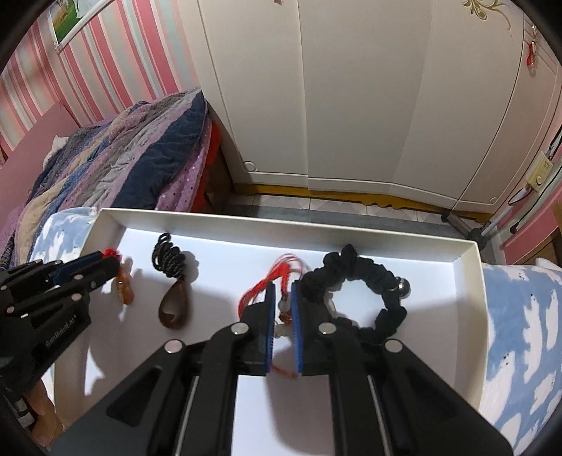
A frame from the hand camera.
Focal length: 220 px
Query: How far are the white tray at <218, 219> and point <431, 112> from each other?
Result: about 82.3 centimeters
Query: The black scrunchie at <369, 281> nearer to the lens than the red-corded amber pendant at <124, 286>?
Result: yes
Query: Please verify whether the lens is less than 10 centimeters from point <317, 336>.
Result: yes
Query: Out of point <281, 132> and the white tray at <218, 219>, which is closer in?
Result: the white tray at <218, 219>
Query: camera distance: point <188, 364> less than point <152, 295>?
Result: yes
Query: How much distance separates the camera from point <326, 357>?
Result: about 6.5 centimeters
